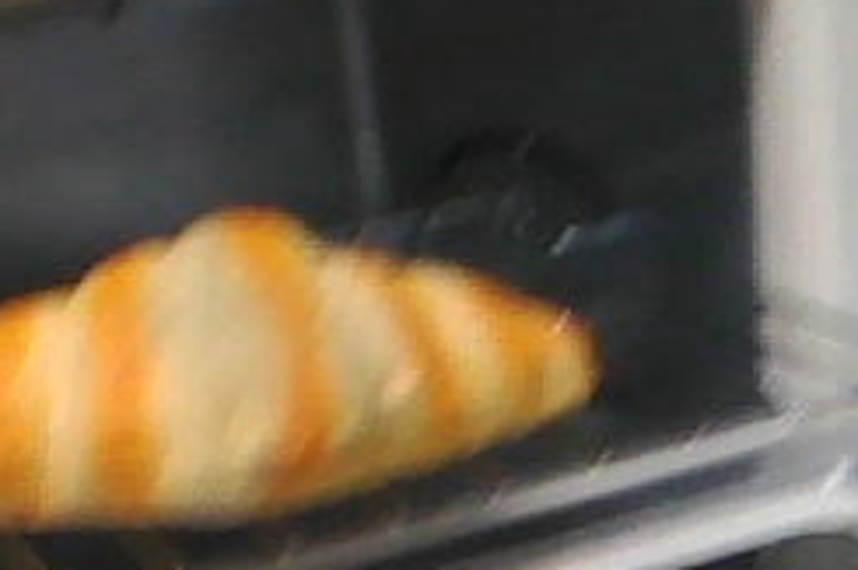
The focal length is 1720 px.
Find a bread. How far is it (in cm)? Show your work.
Position in the image: (243, 368)
Endpoints: (152, 242), (234, 520)
Span in pixels = sqrt((234 - 152)**2 + (520 - 242)**2) = 290 px
Real span ~ 5.8 cm
Distance from the camera = focal length * real span / span in pixels = 1720 * 5.8 / 290 = 34.4 cm
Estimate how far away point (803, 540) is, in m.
0.396
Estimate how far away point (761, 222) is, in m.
0.420
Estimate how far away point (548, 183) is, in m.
0.471
